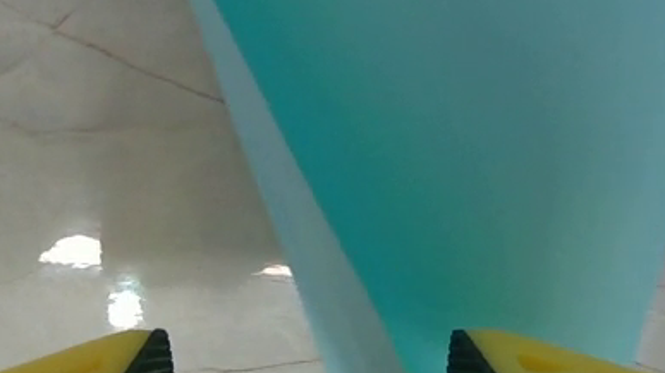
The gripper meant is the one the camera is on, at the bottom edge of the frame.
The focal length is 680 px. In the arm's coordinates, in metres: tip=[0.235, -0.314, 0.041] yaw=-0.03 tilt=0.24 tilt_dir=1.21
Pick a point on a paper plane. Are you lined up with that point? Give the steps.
Paper plane: at (485, 73)
Going straight down, the gripper lands at: (295, 279)
Offset right in the picture ≈ 0.031 m
Offset up in the picture ≈ 0.036 m
Picture right, in the arm's axes = (cos(yaw), sin(yaw)) = (cos(-0.03), sin(-0.03)) = (1.000, -0.030)
Picture up, in the arm's axes = (-sin(yaw), cos(yaw)) = (0.030, 1.000)
Move = offset right · picture right + offset up · picture up = 0.031 · (1.000, -0.030) + 0.036 · (0.030, 1.000) = (0.032, 0.035) m
Target = tip + move = (0.235, -0.314) + (0.032, 0.035) = (0.267, -0.279) m
Length of the move = √(0.032² + 0.035²) = 0.047 m
Lined up (within 0.02 m)? 0.047 ≥ 0.02, so no
